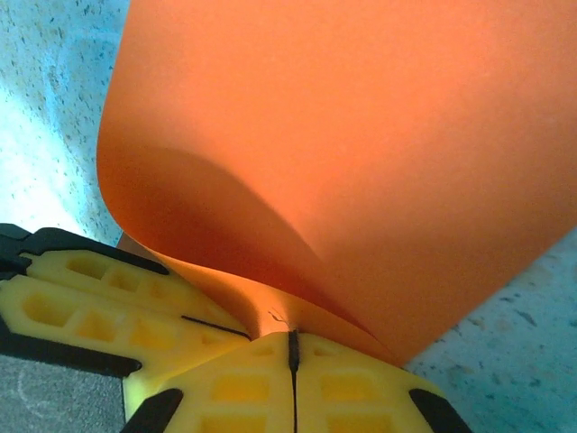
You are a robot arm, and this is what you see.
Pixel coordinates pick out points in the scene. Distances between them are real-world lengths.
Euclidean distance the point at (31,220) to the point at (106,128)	5 inches.
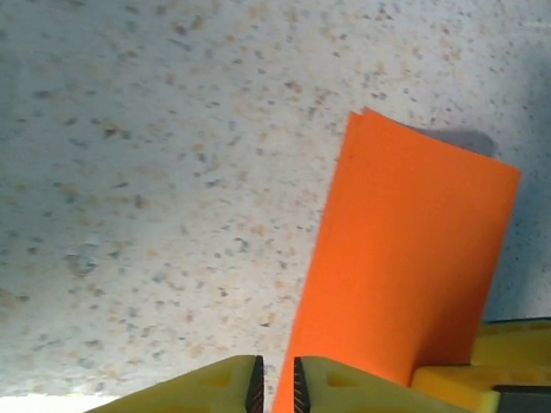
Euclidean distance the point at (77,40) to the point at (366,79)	4 inches.
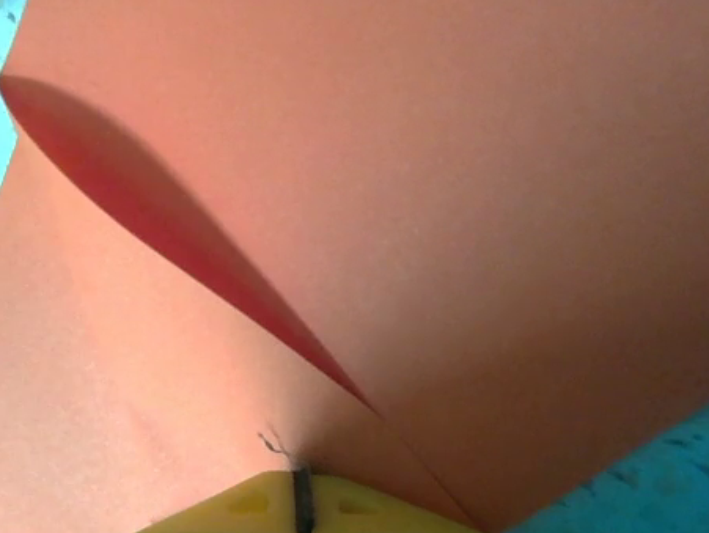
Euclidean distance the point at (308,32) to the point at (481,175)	1 inch.
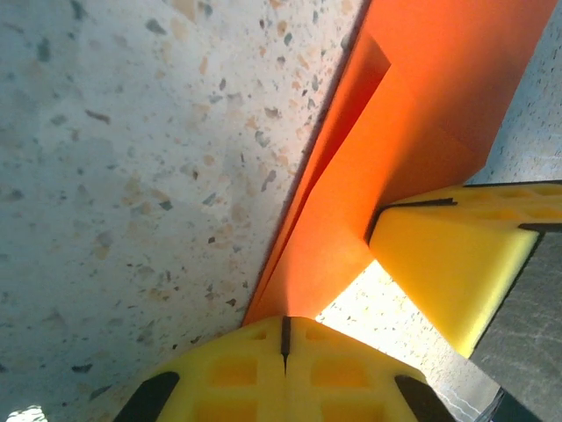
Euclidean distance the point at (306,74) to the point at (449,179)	3 inches.
